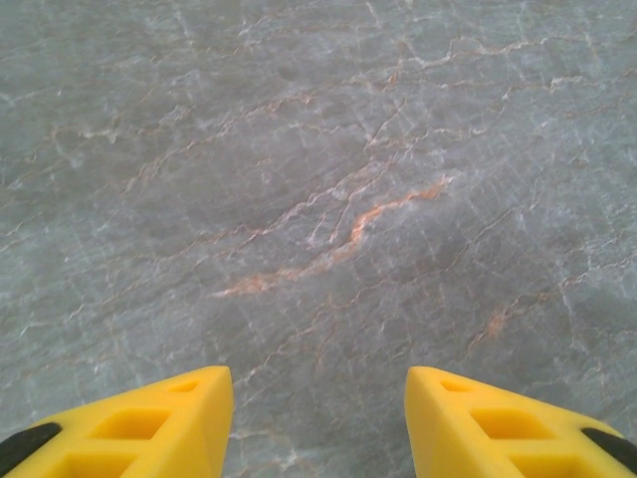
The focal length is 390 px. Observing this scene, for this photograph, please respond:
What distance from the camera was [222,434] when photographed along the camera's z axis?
0.09m

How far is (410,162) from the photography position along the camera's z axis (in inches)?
10.86

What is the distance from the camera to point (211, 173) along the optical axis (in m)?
0.24

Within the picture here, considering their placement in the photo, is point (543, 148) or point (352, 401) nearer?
point (352, 401)

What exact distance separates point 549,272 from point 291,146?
0.675ft

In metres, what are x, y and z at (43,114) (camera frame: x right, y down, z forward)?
(-0.161, -0.075, 0.231)

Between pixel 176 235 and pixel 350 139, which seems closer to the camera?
pixel 176 235

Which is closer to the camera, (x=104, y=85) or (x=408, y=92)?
(x=104, y=85)

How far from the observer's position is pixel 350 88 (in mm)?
278

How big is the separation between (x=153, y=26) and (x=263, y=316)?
0.665 ft

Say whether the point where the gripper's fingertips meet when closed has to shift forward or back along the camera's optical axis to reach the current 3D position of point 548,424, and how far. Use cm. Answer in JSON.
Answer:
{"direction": "back", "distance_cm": 3.0}

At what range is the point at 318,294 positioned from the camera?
0.24 m

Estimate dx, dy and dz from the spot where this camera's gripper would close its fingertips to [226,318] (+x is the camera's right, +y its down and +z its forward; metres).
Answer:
(-0.052, 0.011, 0.135)

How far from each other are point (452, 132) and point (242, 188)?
0.16 metres

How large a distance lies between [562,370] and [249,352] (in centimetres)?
21.5

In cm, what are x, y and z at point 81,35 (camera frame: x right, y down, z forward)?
(-14.7, -12.9, 24.5)

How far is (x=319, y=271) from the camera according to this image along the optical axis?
24.6 cm

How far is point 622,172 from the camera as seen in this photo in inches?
12.42

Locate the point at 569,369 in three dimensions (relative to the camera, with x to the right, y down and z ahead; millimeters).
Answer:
(178, 90, 269)

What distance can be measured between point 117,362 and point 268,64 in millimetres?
210

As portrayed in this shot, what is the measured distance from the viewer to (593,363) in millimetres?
274

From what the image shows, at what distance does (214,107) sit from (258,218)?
0.08 metres

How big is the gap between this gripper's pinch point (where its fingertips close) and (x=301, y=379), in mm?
145

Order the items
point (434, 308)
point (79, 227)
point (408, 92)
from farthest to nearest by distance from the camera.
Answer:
point (408, 92) > point (434, 308) > point (79, 227)

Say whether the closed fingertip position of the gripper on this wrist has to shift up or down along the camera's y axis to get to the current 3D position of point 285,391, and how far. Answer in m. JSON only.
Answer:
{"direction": "down", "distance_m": 0.054}

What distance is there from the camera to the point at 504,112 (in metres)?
0.30

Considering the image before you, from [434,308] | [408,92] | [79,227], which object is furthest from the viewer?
[408,92]
